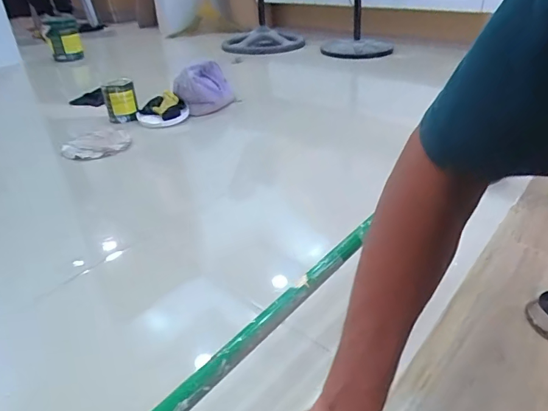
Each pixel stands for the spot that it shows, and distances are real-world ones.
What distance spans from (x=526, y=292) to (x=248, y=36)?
7.041 feet

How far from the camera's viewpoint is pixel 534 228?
78.8 centimetres

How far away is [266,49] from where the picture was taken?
2.228 meters

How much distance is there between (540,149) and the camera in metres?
0.276

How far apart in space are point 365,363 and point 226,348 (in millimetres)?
153

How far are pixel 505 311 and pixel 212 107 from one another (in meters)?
1.119

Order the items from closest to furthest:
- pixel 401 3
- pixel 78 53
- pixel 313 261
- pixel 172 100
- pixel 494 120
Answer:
1. pixel 494 120
2. pixel 172 100
3. pixel 401 3
4. pixel 78 53
5. pixel 313 261

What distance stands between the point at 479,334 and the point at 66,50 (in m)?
2.674

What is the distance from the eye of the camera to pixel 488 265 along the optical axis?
0.746 m

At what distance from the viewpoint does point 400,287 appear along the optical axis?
1.190 ft

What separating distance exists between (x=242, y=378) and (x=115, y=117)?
1.159 meters

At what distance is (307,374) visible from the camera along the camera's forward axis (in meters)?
0.554

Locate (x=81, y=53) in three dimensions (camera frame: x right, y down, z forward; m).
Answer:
(-1.155, -0.911, 2.491)

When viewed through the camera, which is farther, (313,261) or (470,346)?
(313,261)

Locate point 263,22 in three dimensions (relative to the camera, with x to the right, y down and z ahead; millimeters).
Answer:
(-60, -1089, 2473)

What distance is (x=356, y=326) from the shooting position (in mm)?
382

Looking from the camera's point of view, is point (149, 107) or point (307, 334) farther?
point (149, 107)

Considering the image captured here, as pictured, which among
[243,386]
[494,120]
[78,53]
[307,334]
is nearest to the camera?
[494,120]

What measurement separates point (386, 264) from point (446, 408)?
275mm

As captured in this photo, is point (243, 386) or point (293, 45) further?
point (293, 45)

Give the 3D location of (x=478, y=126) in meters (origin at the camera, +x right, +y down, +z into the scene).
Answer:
(0.144, -0.056, 0.293)

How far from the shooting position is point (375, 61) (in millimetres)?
1974

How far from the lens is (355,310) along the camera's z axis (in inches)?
15.07
